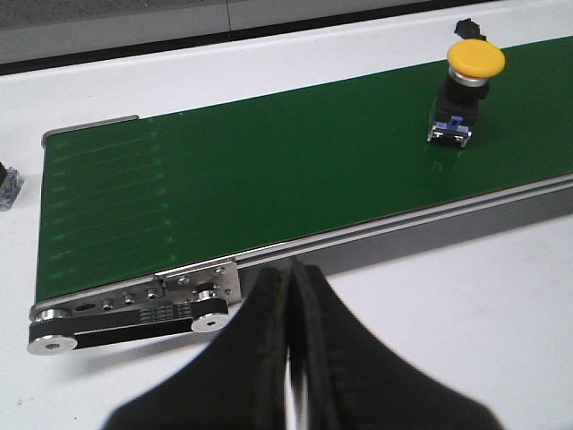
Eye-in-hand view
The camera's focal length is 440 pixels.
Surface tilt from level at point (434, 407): 50°
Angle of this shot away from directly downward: 34°
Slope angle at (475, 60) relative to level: 3°
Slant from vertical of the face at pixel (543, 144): 85°
